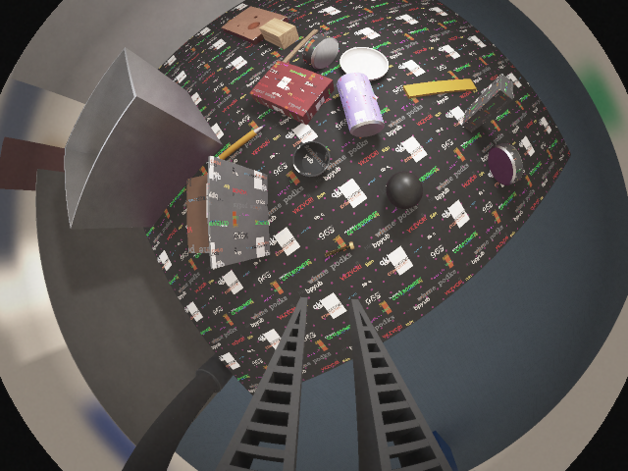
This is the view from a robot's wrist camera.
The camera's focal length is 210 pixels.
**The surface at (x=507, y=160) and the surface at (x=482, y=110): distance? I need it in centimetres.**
10.6

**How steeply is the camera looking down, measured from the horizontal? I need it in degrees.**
81

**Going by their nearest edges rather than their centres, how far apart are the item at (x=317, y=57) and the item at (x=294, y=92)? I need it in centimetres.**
1.7

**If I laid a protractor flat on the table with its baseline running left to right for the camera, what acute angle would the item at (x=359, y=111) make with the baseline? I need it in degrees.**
80

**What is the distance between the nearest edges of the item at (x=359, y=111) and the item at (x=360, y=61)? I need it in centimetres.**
1.2

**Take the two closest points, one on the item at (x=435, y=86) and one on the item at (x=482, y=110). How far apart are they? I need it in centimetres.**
5.2

